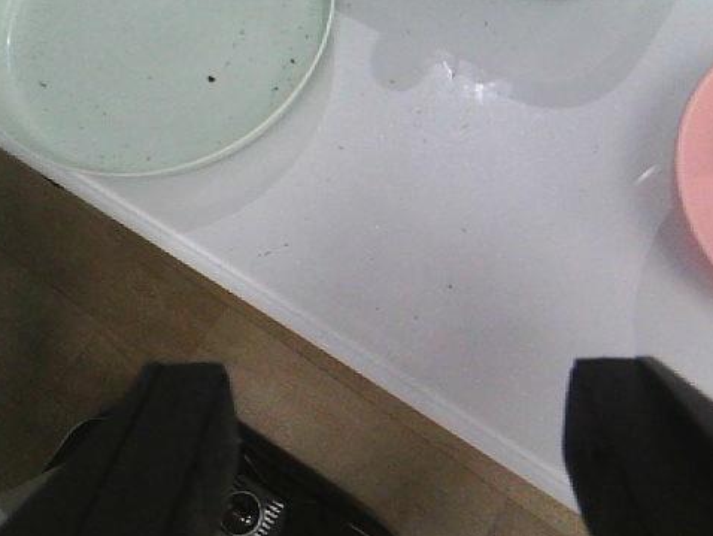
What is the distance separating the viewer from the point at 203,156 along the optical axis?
34.9 cm

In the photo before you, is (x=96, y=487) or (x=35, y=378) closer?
(x=96, y=487)

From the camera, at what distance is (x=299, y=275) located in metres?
0.336

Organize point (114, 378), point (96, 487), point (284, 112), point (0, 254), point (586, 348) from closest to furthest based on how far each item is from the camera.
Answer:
point (96, 487)
point (586, 348)
point (284, 112)
point (114, 378)
point (0, 254)

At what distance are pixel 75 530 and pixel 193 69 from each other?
0.311 meters

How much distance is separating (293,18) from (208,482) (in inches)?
11.93

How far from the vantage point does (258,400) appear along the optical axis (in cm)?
114.6

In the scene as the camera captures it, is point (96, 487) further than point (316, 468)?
No

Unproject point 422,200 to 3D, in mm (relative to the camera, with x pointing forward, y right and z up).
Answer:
(339, 31, 31)

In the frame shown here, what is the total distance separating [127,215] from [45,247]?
3.328 feet

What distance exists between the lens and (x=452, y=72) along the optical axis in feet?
1.165

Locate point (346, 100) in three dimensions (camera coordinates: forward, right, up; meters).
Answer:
(0.356, -0.005, 0.082)

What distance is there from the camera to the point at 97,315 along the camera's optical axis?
4.027 feet

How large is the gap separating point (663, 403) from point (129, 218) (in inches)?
11.60

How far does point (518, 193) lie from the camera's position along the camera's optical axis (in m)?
0.336

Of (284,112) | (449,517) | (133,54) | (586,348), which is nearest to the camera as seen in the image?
(586,348)

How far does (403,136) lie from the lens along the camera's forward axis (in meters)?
0.349

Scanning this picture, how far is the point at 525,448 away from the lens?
0.307 metres

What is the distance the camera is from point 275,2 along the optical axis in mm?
370

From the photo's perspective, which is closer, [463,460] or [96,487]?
[96,487]

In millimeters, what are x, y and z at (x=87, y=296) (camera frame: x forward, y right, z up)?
(1239, -442, -45)

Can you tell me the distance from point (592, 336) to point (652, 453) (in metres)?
0.234

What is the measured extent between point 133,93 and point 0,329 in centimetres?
101.3
